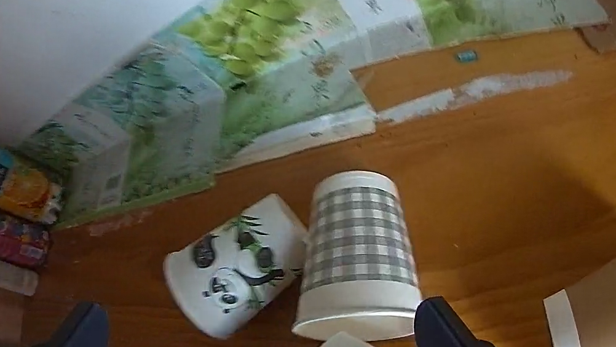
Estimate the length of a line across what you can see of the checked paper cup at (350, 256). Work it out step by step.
True size ≈ 5.9 cm
Endpoints: (306, 250), (416, 267)
Size in the image = √((416 - 306)² + (267 - 250)²) = 111 px
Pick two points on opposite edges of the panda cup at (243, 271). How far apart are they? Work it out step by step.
True size ≈ 5.9 cm
Endpoints: (217, 227), (264, 306)
Size in the image = √((264 - 217)² + (306 - 227)²) = 92 px
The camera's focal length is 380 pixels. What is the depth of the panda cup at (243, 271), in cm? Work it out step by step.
Distance = focal length · true size / size in the image = 380 · 5.9 / 92 = 24.4 cm
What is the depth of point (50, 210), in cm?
51.5
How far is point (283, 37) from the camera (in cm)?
32.0
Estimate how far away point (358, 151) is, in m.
0.274
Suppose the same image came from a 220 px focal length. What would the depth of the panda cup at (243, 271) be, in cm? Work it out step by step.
Distance = focal length · true size / size in the image = 220 · 5.9 / 92 = 14.1 cm
